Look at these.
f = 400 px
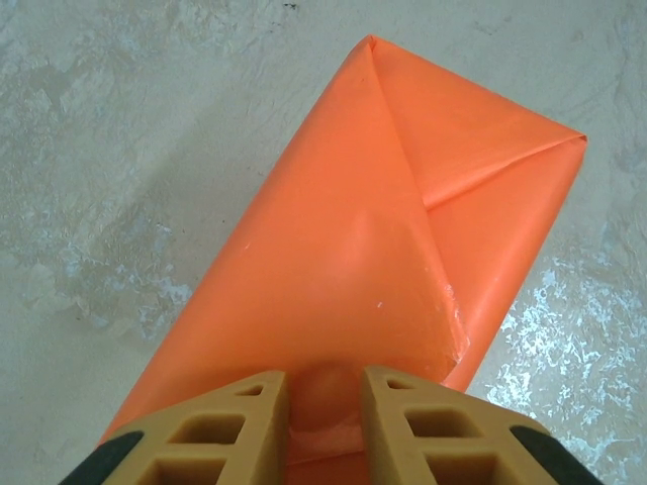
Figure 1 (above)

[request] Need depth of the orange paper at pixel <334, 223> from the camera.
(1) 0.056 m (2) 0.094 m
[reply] 2
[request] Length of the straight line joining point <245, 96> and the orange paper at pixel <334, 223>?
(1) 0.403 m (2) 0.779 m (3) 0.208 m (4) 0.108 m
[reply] 3
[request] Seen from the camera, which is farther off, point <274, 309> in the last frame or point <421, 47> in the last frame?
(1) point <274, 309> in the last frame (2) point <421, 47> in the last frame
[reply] 2
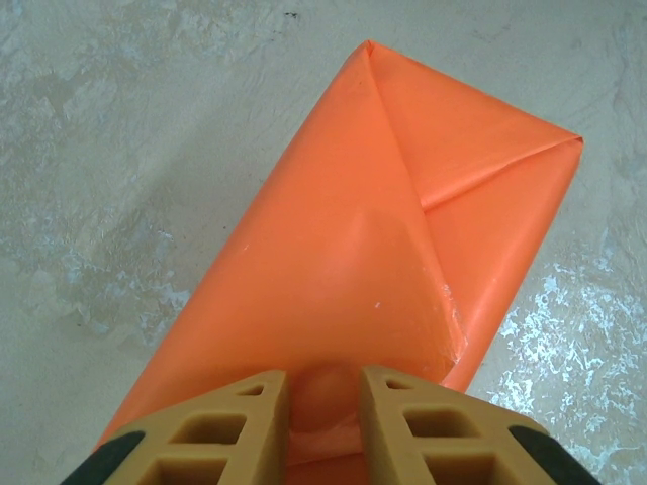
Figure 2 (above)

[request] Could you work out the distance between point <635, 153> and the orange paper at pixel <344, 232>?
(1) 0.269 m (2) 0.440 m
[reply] 1
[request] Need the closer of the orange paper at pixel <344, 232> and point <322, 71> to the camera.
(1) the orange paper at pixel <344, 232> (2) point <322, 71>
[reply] 1
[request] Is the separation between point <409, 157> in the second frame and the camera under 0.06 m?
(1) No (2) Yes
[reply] 1
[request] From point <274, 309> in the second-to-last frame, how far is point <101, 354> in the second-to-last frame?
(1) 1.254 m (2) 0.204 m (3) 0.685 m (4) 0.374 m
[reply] 2
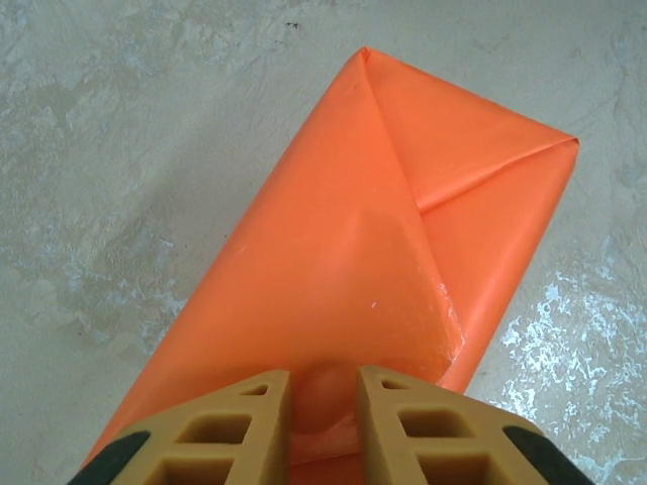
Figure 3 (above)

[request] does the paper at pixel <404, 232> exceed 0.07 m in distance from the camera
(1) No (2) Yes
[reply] 2
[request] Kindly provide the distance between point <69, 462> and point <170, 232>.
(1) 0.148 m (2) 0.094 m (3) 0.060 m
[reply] 1
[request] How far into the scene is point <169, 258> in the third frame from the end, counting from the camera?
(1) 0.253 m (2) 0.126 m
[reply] 1
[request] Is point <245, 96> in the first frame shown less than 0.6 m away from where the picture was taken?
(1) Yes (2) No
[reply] 1
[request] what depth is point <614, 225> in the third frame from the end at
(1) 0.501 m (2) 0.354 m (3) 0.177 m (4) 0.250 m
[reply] 4
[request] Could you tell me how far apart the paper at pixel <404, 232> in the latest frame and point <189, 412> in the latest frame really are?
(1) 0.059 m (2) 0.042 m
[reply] 1
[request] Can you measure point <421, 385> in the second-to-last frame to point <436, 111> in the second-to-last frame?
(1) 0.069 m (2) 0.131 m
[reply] 1
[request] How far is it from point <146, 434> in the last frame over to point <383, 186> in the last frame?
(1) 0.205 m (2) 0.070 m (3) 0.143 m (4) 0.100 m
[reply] 2
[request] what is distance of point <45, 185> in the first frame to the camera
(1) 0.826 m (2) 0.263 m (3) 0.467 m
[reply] 2
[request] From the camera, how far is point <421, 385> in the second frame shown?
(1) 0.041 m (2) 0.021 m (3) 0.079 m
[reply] 3
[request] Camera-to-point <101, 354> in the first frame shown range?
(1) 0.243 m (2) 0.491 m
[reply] 1
